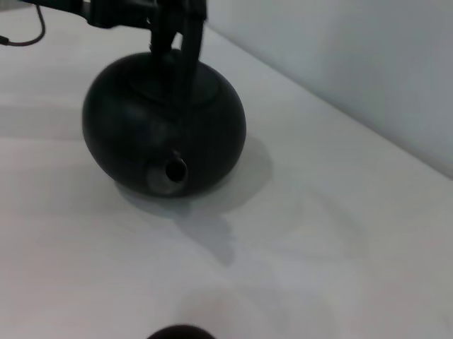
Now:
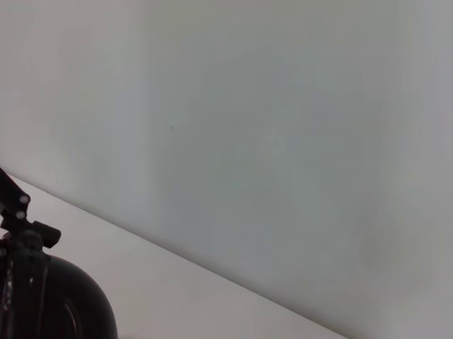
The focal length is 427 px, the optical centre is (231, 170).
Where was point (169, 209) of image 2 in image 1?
[343, 57]
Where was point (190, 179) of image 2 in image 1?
[384, 23]
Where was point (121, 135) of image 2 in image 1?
out of view
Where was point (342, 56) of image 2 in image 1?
out of view
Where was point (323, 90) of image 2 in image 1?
out of view
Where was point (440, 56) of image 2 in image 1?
out of view
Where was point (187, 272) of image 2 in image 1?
[350, 128]
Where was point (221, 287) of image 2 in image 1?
[387, 150]
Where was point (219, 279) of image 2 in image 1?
[384, 141]
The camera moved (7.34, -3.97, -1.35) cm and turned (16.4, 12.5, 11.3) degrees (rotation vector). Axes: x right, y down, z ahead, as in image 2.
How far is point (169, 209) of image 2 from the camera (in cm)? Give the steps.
Match in image 1: (343, 57)
Lens distortion: small
With the camera's turn undone = (343, 57) rotated by (-16.4, -12.5, -11.3) degrees = (234, 173)
Disparity in x = 234 - 169 = 65 px
Pixels from centre = 234 - 231 = 3 px
Depth = (focal length * move right - pixels from centre * move ahead) / disparity = (427 * 7.34 - 3 * (-1.35)) / 65 = (3134.18 - (-4.05)) / 65 = 3138.23 / 65 = 48.3 cm
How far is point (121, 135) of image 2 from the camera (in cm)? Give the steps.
Match in image 1: out of view, so can't triangulate
Depth by eye ≈ 49.6 cm
